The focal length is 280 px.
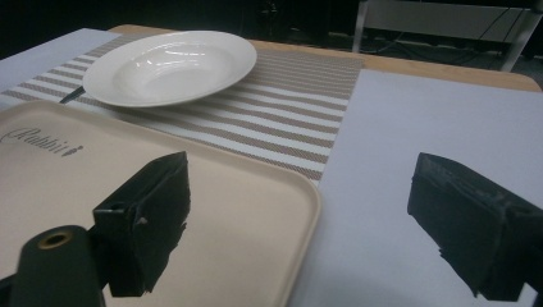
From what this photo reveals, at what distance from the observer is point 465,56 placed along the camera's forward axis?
1748 mm

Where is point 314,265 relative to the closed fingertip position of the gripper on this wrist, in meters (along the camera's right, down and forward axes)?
(0.020, 0.069, 0.075)

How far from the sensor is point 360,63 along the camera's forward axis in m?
0.417

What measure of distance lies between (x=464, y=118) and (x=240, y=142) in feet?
0.798

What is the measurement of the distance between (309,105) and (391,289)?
212 mm

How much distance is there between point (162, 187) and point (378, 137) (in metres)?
0.250

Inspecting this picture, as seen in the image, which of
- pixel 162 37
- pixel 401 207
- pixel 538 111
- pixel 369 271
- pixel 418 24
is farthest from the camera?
pixel 418 24

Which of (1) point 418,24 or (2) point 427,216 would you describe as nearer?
(2) point 427,216

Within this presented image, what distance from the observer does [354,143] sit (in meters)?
0.276

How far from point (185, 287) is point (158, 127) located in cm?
18.7

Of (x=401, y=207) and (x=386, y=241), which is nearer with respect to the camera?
(x=386, y=241)

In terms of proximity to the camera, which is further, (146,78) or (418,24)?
(418,24)

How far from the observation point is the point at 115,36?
21.02 inches

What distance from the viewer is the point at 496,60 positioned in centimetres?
169.3

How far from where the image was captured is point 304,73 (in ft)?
1.273

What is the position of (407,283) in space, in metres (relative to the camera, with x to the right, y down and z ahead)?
(0.087, 0.083, 0.176)

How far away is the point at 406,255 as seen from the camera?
0.190m

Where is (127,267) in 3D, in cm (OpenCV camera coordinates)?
(-3.5, 2.8, 6.6)

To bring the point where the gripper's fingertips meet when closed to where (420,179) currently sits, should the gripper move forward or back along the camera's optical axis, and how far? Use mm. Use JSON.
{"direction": "back", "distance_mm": 31}

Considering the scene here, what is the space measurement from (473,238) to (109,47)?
22.83 inches

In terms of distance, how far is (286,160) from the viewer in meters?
0.262

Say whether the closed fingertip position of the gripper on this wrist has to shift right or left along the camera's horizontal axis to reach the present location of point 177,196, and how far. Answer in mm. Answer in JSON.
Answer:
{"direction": "left", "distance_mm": 37}

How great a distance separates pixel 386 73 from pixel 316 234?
275 millimetres

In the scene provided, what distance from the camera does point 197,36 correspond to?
422 millimetres

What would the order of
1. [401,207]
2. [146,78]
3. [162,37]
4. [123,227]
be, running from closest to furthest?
[123,227]
[401,207]
[146,78]
[162,37]

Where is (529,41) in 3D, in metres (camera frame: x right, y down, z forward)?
(1.528, -0.662, 1.640)

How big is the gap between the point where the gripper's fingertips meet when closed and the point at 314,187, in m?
0.112
